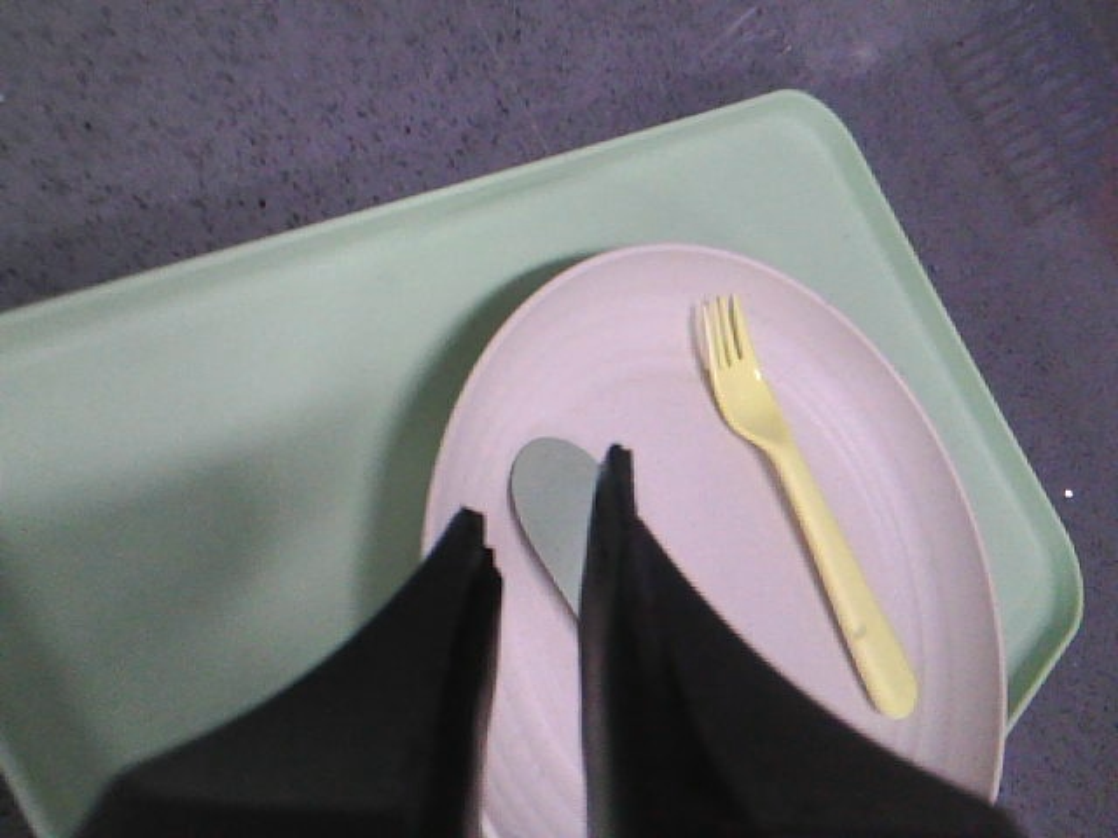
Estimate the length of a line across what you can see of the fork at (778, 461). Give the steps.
Physical size ≈ 16.5 cm
Opposite edges: (704, 304), (900, 719)
Size in the image = √((900 − 704)² + (719 − 304)²) = 459 px
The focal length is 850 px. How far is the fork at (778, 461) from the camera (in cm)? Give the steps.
Distance from the camera = focal length × physical size ÷ size in the image = 850 × 16.5 ÷ 459 = 30.6 cm
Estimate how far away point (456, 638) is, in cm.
8.6
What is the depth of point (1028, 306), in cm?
46.6
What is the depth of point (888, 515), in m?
0.339
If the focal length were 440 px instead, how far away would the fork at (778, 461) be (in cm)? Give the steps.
Distance from the camera = focal length × physical size ÷ size in the image = 440 × 16.5 ÷ 459 = 15.8 cm
